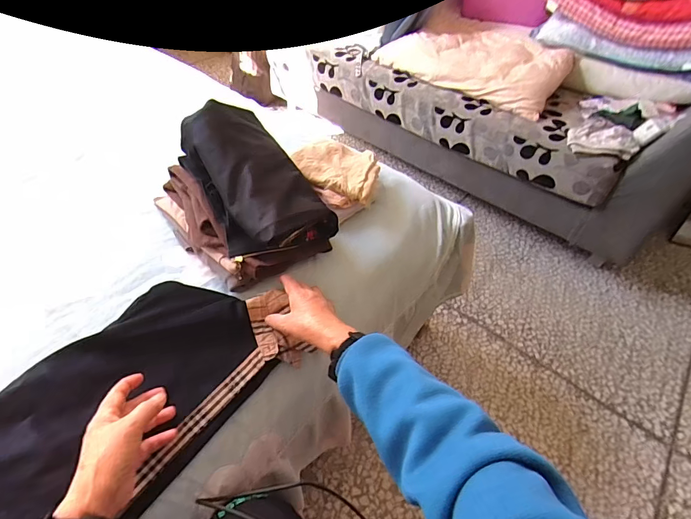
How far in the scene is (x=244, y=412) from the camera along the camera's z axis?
53.9cm

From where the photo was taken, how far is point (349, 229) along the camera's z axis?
0.749 m

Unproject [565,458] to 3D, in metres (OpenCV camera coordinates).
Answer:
(0.578, 0.520, 1.029)

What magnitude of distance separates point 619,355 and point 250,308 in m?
1.236

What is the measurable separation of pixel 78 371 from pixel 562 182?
1393 millimetres

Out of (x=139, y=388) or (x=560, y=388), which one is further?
(x=560, y=388)

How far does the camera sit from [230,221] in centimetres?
60.8

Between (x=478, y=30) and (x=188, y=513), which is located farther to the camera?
(x=478, y=30)

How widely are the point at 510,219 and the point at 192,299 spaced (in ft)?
4.463

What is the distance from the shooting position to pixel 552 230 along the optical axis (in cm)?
149.4

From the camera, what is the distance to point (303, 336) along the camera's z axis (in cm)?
51.9

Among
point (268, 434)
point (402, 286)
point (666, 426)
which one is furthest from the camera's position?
point (666, 426)

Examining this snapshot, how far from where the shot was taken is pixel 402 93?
1.500 metres

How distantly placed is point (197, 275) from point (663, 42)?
1.647 metres

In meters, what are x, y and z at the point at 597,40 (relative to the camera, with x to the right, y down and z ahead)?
(0.922, -0.802, 1.437)

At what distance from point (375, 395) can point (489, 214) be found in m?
1.330

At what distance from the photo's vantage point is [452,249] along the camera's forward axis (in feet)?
2.841

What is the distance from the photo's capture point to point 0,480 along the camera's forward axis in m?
0.420

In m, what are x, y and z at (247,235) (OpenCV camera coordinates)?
(-0.149, -0.037, 0.594)

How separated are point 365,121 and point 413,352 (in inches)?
44.92

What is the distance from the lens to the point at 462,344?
122.3cm

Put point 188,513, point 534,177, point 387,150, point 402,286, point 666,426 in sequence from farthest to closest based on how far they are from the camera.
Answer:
point 387,150
point 534,177
point 666,426
point 402,286
point 188,513

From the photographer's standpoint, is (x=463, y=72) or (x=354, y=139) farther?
(x=354, y=139)
